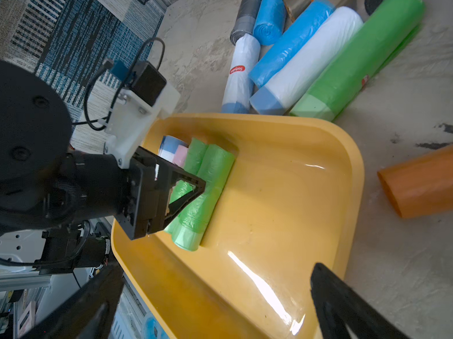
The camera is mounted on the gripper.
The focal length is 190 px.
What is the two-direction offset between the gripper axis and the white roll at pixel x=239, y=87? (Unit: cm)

right by 3.5 cm, up by 5.3 cm

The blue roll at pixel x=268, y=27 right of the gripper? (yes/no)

yes

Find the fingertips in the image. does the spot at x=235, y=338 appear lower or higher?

lower

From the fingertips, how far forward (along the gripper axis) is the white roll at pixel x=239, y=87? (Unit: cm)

26.5 cm

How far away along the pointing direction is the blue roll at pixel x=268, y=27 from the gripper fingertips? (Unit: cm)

31.5 cm

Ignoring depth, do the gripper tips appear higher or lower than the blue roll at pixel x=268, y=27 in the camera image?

lower

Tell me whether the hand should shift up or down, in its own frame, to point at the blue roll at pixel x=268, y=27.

up

